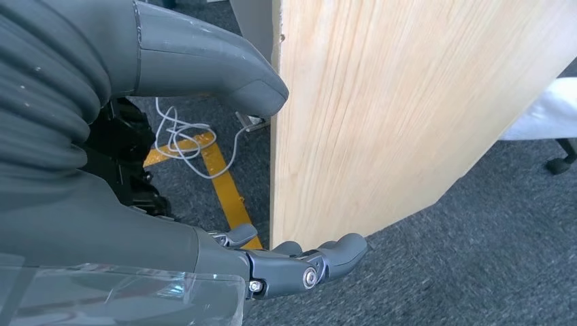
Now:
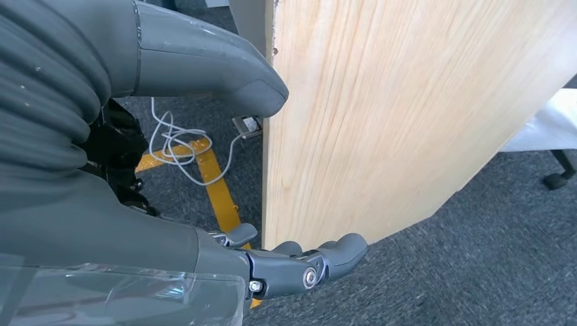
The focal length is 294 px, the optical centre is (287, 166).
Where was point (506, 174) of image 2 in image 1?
[509, 160]
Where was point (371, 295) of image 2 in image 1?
[377, 281]
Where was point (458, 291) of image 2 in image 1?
[463, 275]
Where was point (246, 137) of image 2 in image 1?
[250, 130]
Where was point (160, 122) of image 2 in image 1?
[164, 117]
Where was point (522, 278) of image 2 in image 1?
[526, 261]
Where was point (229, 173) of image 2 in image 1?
[234, 166]
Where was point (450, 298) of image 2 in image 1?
[455, 282]
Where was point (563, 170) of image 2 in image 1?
[565, 155]
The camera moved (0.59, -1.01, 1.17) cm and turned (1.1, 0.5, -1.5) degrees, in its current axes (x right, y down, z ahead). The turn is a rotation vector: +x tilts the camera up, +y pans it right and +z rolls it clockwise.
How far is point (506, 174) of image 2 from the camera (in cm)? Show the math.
Same point in image 1: (509, 160)
Lens distortion: small
With the camera's turn undone = (509, 160) rotated by (-1.1, -0.5, 1.5) degrees = (505, 171)
Shift in y = 171 - 174 = -3 px, too small to triangulate
Estimated depth ≈ 113.4 cm
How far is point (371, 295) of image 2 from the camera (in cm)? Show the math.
Same point in image 1: (377, 281)
Lens distortion: small
With the camera's turn undone = (377, 281) rotated by (-1.1, -0.5, 1.5) degrees = (372, 290)
Shift in y = 290 - 295 = -5 px, too small to triangulate
Estimated depth ≈ 80.4 cm
